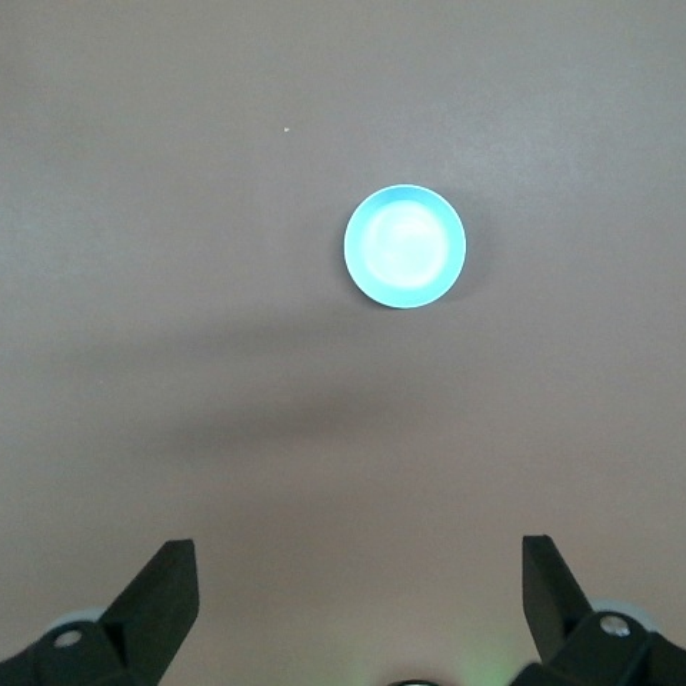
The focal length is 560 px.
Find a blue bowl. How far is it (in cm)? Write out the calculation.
Pixel: (406, 246)
Edges: (343, 247), (466, 247)
Size in pixels = 466 - 343 = 123 px
Actual size ~ 12.6 cm
Distance from the camera = focal length * actual size / size in pixels = 560 * 12.6 / 123 = 57.4 cm
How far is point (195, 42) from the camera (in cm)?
55.4
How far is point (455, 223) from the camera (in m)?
0.561
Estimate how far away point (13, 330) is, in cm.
61.4
